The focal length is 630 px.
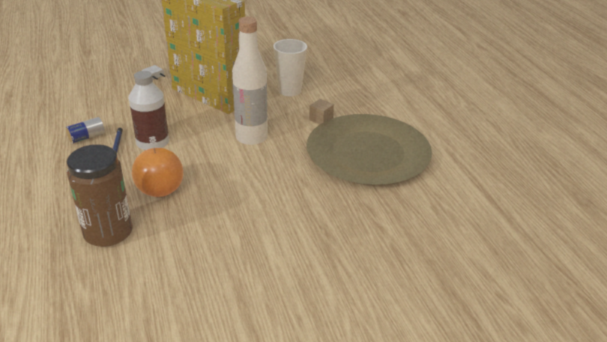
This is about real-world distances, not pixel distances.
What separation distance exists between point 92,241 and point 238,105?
1.165ft

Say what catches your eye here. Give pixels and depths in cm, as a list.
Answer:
- cup [290, 65]: 127.1 cm
- box [202, 43]: 120.3 cm
- bottle [249, 87]: 110.1 cm
- cube [321, 111]: 121.3 cm

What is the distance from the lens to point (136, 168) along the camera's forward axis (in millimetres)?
1005

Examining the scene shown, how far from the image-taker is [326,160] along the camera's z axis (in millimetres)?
1116

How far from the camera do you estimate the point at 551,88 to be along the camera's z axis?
137.3 cm

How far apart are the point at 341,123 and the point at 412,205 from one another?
258 mm

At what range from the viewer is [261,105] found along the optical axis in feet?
3.718

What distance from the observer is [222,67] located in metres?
1.200

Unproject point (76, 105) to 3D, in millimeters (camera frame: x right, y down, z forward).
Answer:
(-455, -132, 1273)

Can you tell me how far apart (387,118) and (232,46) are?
0.327 meters

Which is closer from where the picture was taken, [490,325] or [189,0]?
[490,325]

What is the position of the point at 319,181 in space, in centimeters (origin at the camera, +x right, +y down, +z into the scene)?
(2.8, 1.9, 108.4)

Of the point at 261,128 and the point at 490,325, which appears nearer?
the point at 490,325

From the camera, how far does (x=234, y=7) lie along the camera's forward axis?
3.772 feet

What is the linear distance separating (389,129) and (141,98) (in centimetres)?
46.2

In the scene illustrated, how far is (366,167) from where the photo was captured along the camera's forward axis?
111.4 cm

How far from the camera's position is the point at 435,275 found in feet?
2.981
